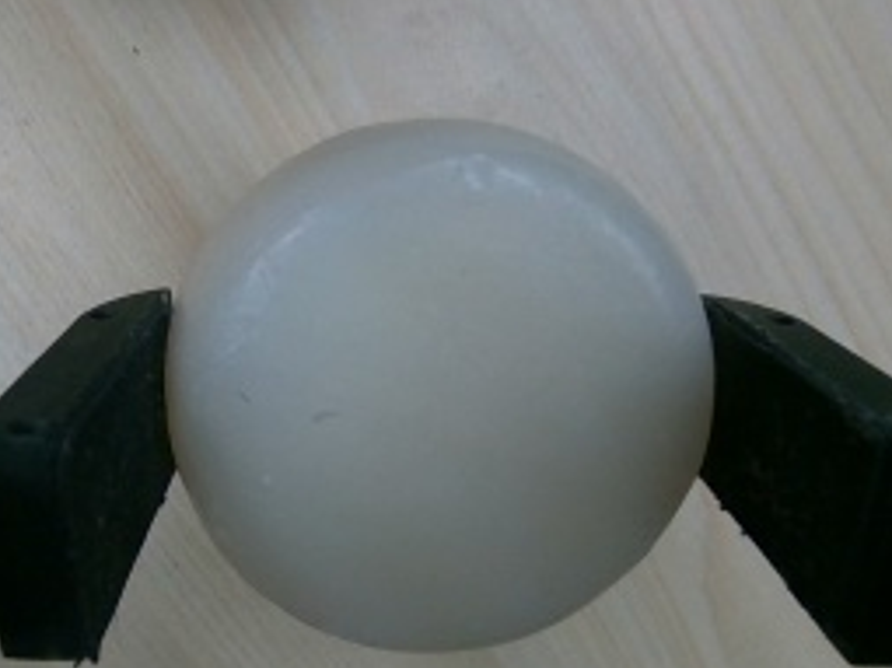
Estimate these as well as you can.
I'm wondering whether the round cream-white soap bar located at (x=442, y=361) is less wide than 0.99 inches. Answer yes or no.
No
